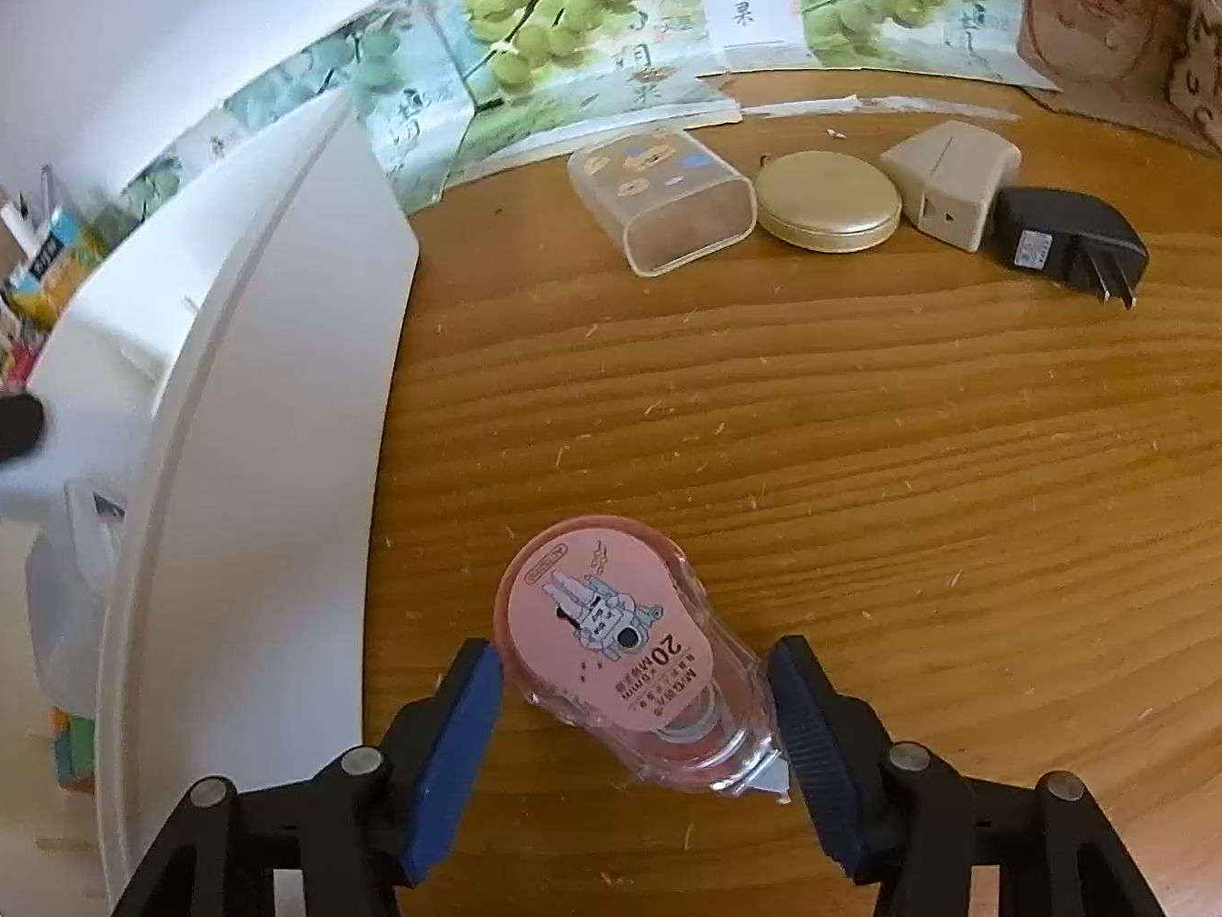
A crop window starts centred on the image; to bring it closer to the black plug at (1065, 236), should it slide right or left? Right
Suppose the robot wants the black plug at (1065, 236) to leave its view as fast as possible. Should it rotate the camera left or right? Left
